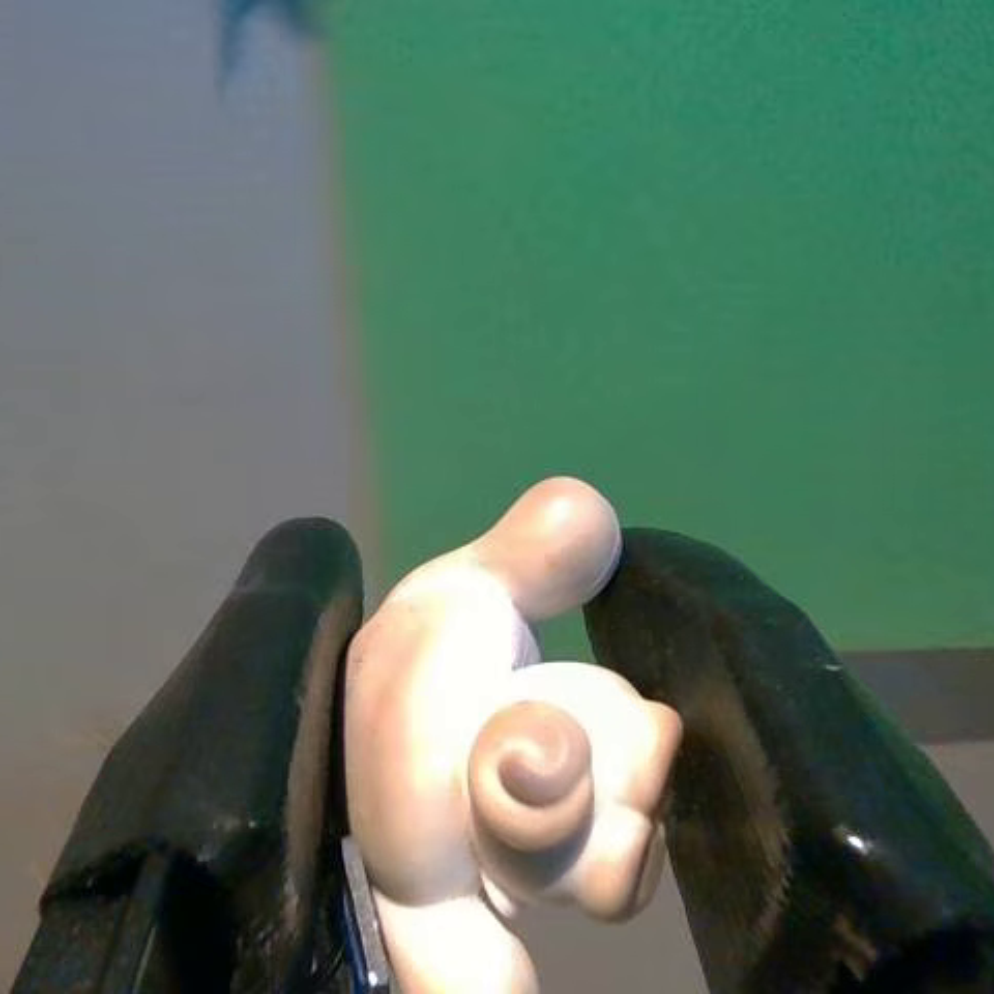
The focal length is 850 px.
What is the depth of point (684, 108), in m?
0.248
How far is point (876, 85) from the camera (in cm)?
24.5
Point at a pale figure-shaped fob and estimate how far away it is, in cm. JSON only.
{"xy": [506, 771], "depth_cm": 6.7}
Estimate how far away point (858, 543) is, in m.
0.323
